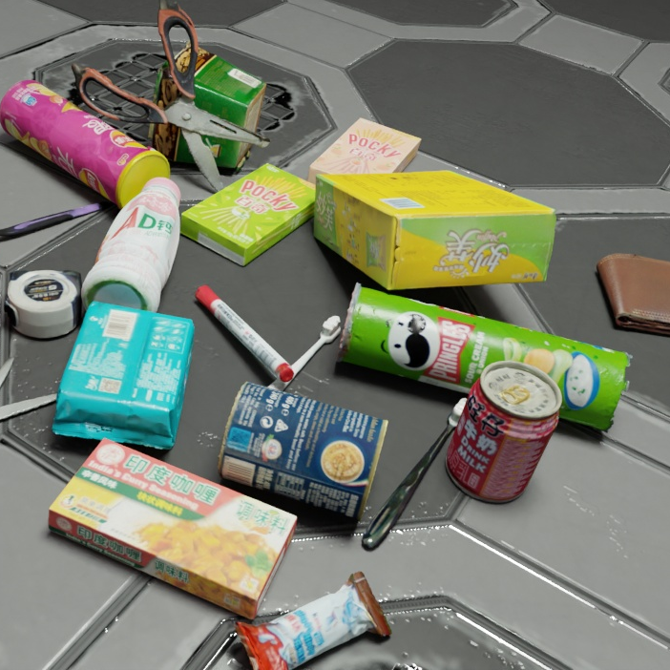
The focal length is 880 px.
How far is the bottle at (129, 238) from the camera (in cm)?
82.6
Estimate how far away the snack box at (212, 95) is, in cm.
100.5
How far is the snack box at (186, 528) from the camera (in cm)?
60.9
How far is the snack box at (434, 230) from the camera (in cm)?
84.5
